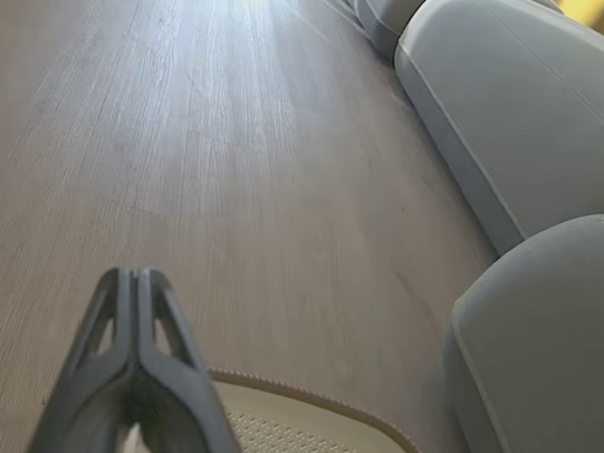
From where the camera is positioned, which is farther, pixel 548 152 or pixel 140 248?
pixel 548 152

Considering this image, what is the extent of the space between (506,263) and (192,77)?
0.83 m

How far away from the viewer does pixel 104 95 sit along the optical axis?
3.509ft

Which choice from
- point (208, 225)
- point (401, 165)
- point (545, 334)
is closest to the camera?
point (545, 334)

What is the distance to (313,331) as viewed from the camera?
832 mm

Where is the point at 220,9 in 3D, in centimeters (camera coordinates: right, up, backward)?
(-25.7, 69.9, -174.7)

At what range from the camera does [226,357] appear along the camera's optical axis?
71.5cm

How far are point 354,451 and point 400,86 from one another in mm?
1463

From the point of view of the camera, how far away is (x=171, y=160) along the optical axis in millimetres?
1000

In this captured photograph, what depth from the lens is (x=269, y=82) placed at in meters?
1.45

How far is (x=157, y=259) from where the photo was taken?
2.585 feet

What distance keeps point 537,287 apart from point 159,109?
2.470 feet

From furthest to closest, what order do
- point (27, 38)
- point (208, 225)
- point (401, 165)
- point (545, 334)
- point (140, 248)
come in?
point (401, 165) → point (27, 38) → point (208, 225) → point (140, 248) → point (545, 334)

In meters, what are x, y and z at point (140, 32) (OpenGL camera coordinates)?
(-0.414, 0.510, -1.374)

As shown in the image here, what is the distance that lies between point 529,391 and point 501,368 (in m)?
0.05

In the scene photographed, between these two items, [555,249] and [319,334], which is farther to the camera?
[319,334]

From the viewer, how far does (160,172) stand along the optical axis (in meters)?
0.96

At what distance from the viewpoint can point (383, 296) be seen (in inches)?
38.43

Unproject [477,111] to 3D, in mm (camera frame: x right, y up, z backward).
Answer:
(368, 254, -1335)

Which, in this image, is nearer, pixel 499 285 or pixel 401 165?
pixel 499 285

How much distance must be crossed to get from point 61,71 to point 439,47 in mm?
993

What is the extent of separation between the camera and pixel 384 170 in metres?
1.35

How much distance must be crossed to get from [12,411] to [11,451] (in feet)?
0.14
